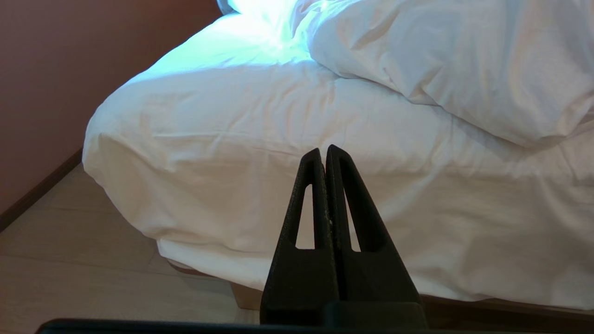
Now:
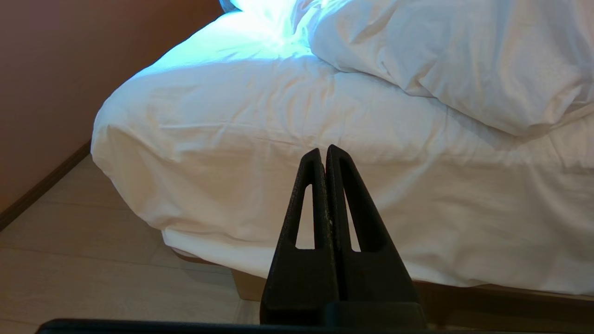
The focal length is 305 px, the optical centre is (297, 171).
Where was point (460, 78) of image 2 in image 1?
[466, 86]
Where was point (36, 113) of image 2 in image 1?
[31, 117]
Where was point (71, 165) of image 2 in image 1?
[67, 169]
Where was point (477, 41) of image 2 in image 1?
[485, 48]
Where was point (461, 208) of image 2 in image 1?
[467, 221]
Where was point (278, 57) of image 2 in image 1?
[277, 62]
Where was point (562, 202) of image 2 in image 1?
[573, 216]
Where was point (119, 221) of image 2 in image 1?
[116, 227]
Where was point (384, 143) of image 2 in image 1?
[387, 154]
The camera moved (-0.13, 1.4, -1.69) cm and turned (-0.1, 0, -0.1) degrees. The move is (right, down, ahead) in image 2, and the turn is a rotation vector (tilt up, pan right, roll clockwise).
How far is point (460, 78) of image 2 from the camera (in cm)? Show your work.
Same point in image 1: (466, 86)
Lens distortion: small
Corrected for the turn = (466, 86) rotated by (0.1, 0, 0.1) degrees = (466, 86)
Parallax in y = 86 - 78 = 8 px, too small to triangulate
Depth ≈ 36.1 cm
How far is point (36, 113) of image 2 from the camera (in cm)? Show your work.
Same point in image 1: (31, 117)
Lens distortion: small
Corrected for the turn = (31, 117) rotated by (0.1, 0, 0.1) degrees = (31, 116)
Parallax in x = 31 - 36 = -5 px, too small to triangulate
Depth ≈ 111.9 cm
